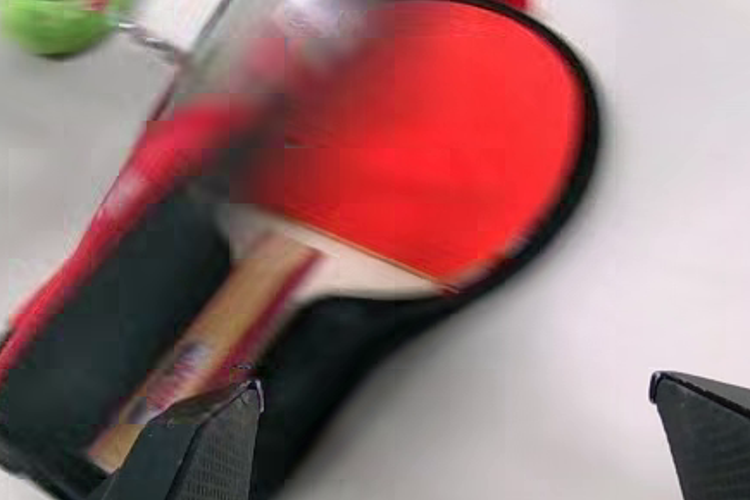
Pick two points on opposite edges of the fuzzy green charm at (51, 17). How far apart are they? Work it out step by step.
Physical size: about 6.4 cm
Edges: (0, 27), (134, 2)
Apparent size = sqrt((134 - 0)^2 + (27 - 2)^2) = 136 px
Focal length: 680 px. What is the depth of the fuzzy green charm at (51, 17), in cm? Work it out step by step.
Depth = focal length * physical size / apparent size = 680 * 6.4 / 136 = 32.0 cm
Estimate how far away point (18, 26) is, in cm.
31.6
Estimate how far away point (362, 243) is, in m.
0.251
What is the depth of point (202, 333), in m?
0.222
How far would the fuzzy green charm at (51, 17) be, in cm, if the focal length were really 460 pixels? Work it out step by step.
Depth = focal length * physical size / apparent size = 460 * 6.4 / 136 = 21.6 cm
